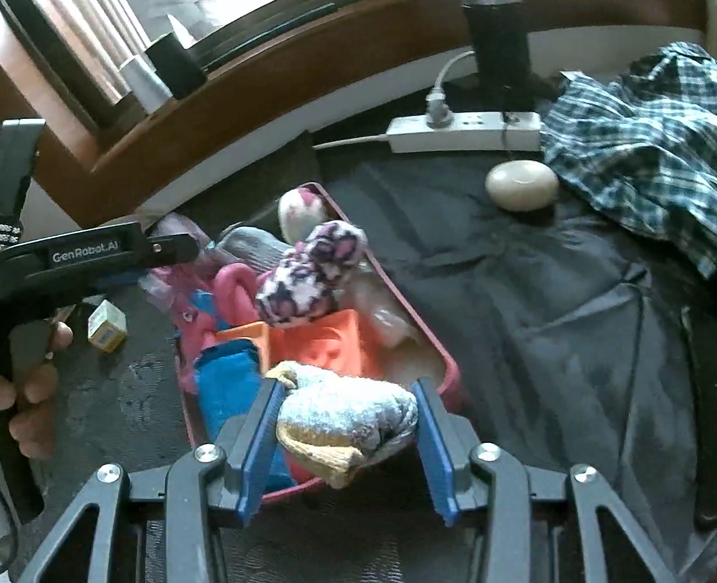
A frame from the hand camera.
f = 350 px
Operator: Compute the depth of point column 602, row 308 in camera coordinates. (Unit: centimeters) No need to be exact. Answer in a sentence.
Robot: From where the picture was taken, point column 602, row 308 is about 21 centimeters away.
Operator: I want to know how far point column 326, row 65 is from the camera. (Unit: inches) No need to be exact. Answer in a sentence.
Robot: The depth of point column 326, row 65 is 17 inches.
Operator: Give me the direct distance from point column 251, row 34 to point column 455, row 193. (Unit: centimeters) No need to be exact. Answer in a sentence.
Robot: As the crow flies, point column 251, row 34 to point column 455, row 193 is 43 centimeters.
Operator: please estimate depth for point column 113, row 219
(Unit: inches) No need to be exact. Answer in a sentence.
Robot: Looking through the camera, point column 113, row 219 is about 21 inches away.
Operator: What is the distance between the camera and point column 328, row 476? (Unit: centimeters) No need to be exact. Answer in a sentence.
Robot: The camera sees point column 328, row 476 at a depth of 9 centimeters.
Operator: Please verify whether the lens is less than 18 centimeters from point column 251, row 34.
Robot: no
